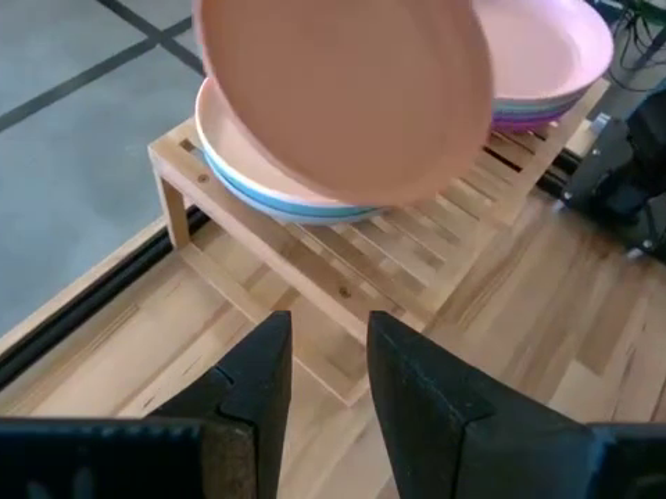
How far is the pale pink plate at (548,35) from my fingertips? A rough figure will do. about 44 centimeters
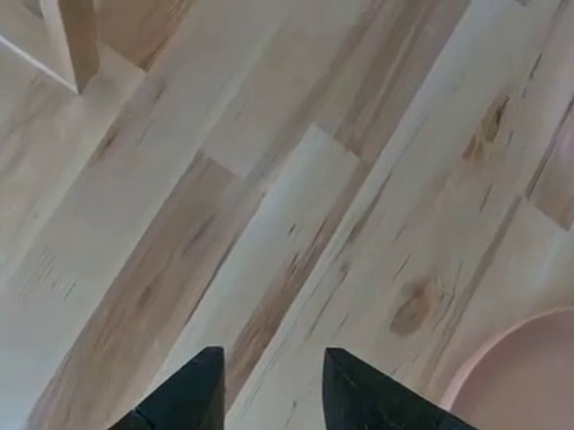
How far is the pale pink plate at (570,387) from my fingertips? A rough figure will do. about 29 centimeters
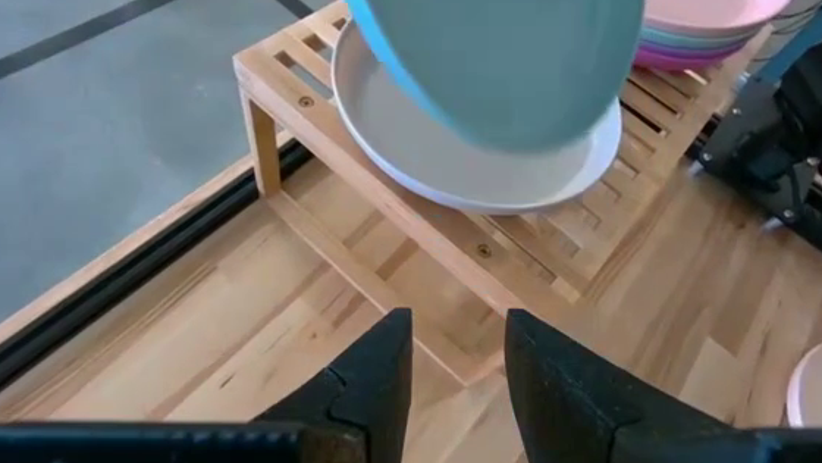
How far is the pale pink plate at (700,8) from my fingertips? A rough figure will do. about 36 centimeters
